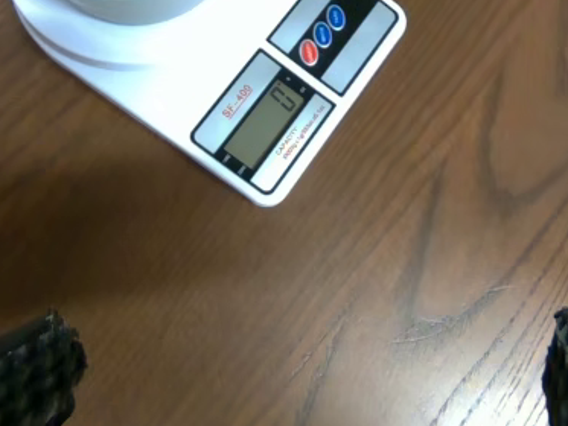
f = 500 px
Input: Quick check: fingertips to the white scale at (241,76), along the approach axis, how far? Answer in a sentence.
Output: The axial distance from the jaws to the white scale at (241,76) is 20.6 centimeters.
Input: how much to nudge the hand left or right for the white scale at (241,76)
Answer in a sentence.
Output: Seen from the wrist camera, the white scale at (241,76) is offset from the fingertips by 4.3 centimeters left.
